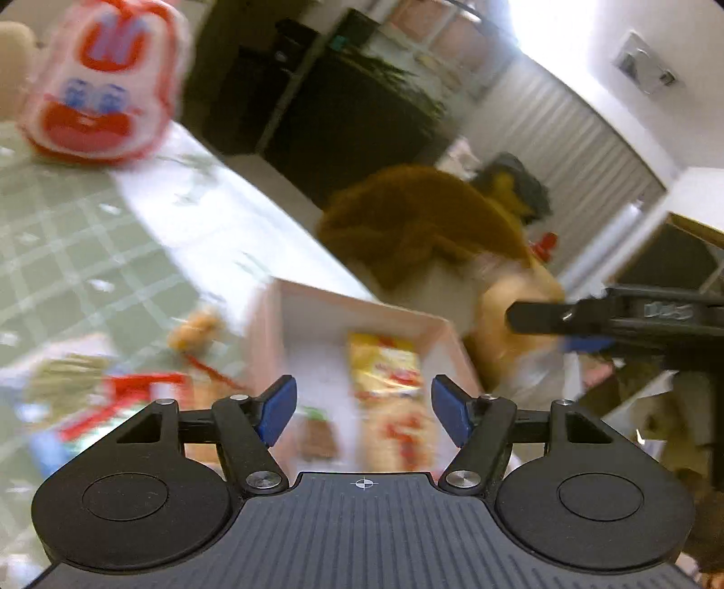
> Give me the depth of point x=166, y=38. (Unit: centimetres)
23.9 centimeters
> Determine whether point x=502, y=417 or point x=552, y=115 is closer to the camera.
Point x=502, y=417
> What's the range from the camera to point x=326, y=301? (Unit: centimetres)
27.5 centimeters
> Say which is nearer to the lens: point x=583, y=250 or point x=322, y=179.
Point x=322, y=179
